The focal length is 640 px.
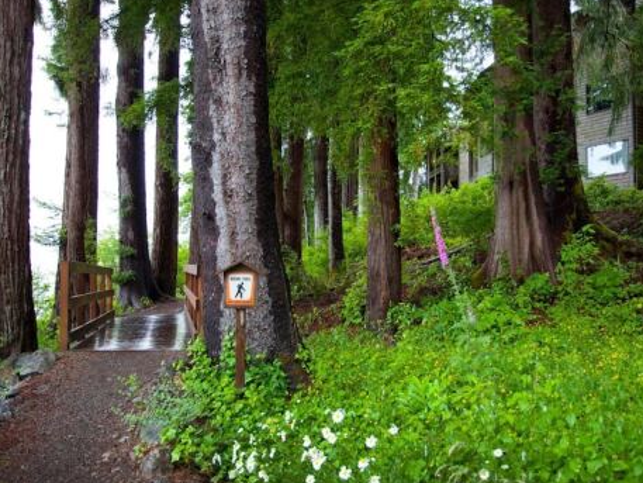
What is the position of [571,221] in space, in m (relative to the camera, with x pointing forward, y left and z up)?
(10.57, -4.21, 0.33)

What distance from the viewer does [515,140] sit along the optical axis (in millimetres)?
9193

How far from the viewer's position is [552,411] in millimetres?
3815

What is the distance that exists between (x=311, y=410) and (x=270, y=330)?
3.88 ft

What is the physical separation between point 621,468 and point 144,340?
6956 millimetres

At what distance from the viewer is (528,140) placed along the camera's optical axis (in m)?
9.38

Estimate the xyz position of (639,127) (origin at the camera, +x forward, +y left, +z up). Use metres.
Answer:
(23.56, -11.90, 4.26)

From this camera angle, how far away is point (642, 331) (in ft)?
23.7

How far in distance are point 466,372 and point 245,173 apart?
2549mm

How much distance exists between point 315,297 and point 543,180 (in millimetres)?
5295

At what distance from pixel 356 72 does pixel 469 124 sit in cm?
149

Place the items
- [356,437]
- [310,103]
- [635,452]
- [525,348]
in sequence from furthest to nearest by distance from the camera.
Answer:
[310,103]
[525,348]
[356,437]
[635,452]

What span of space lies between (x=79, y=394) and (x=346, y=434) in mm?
3251

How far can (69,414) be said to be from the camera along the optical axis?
5.63 metres

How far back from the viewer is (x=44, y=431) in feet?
17.5

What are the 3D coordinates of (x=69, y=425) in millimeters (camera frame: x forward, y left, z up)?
(5416, 2133, -1564)

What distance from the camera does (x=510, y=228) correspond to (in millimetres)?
9587

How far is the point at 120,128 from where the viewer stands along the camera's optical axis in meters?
14.7

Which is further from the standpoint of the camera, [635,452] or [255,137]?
[255,137]

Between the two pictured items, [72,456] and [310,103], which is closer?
[72,456]

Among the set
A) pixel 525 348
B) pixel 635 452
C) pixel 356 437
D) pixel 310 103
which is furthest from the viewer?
pixel 310 103

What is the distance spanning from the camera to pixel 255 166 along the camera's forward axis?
225 inches

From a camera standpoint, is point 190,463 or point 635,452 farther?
point 190,463
